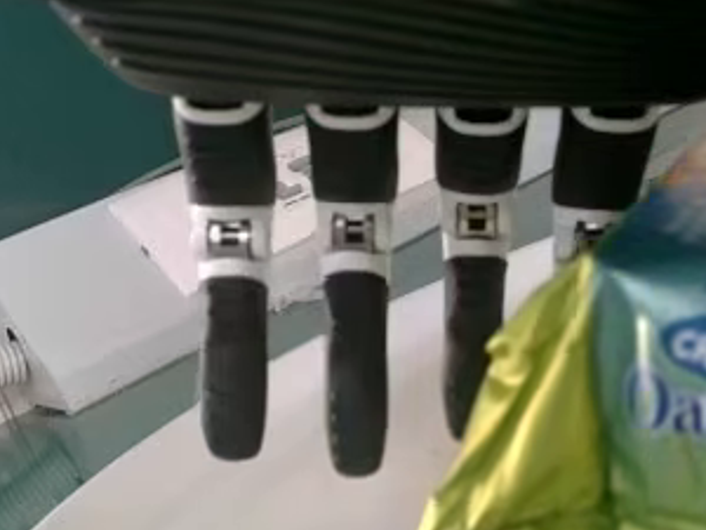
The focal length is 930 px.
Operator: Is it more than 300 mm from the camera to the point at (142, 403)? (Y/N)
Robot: Y
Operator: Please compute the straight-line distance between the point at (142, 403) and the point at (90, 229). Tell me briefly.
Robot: About 113 mm, straight-line.
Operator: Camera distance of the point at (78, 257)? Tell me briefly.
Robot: 445 mm, roughly.
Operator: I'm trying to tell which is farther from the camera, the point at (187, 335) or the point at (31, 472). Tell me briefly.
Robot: The point at (187, 335) is more distant.
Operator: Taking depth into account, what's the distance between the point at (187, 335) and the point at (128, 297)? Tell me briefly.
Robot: Estimated: 35 mm.
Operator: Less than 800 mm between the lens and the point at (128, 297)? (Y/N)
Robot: Y
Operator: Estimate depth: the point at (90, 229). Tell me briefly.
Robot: 458 mm or so.
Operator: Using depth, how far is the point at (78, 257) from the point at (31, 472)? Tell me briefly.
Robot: About 128 mm, straight-line.
